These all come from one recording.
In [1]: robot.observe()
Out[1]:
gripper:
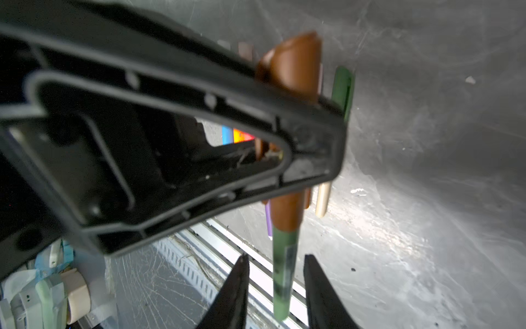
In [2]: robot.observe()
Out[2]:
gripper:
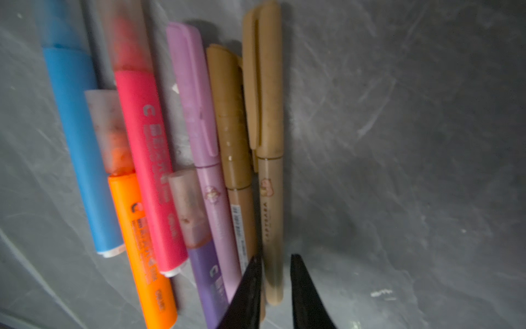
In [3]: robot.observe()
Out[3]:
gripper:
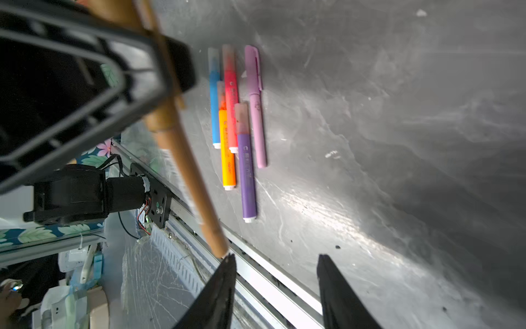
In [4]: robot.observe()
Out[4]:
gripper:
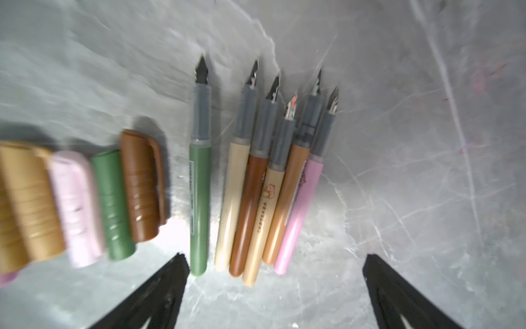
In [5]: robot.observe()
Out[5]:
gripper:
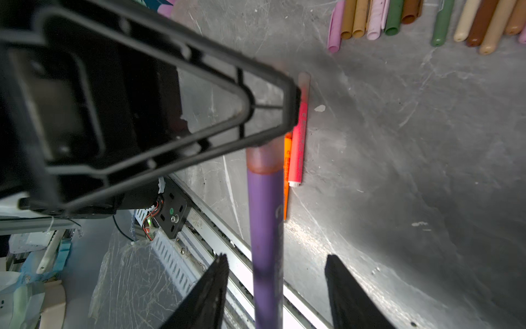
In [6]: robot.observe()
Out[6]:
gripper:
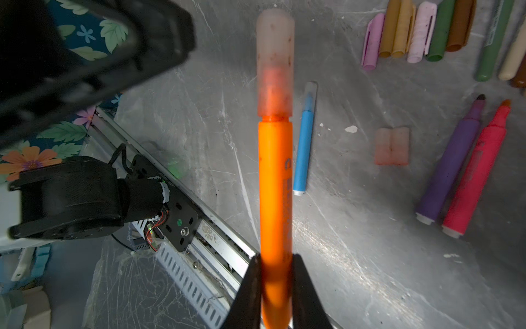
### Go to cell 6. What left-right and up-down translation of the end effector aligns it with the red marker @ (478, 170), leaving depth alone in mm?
Move the gripper 182 mm right and 5 mm up.

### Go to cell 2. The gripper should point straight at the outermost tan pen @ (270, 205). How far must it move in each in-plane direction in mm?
I'd say 0 mm left and 30 mm up.

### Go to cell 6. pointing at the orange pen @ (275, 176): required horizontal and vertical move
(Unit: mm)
Jog 2 mm right and 48 mm up.

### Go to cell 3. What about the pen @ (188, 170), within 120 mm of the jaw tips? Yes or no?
yes

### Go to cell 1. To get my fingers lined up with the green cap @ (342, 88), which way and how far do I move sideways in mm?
Something like 64 mm right.

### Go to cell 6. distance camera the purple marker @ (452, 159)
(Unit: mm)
171 mm.

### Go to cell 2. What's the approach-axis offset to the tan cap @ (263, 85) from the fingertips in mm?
17 mm forward.

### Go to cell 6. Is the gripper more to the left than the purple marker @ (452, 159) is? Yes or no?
yes

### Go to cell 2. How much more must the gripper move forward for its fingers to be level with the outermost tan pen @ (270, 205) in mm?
I'd say 7 mm.

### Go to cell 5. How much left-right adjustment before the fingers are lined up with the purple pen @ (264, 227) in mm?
For the purple pen @ (264, 227): 3 mm left.

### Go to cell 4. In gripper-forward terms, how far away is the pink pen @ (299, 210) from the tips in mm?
It's 31 mm.

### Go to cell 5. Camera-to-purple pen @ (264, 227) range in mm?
It's 77 mm away.

